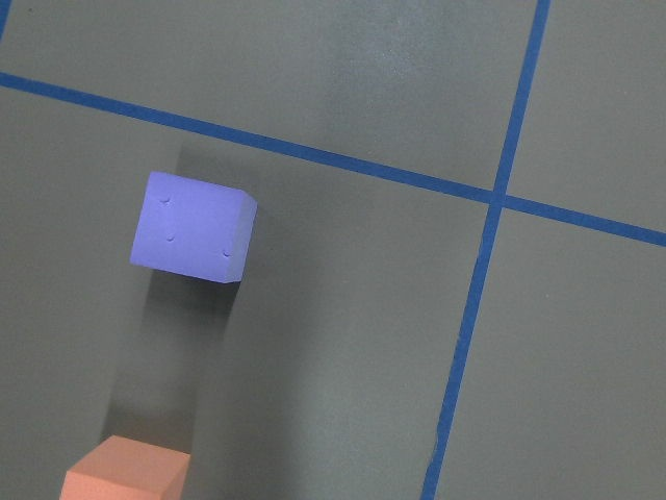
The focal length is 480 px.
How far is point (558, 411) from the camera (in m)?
0.360
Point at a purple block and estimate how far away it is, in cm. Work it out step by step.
Position in the image: (195, 223)
Edges: (184, 274), (204, 182)
Size in pixels = √((204 − 184)² + (274 − 182)²) = 94 px
True size ≈ 5.9 cm
Depth = focal length × true size / size in pixels = 480 × 5.9 / 94 = 30.1 cm
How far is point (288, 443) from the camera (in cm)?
35.8
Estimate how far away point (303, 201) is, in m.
0.364
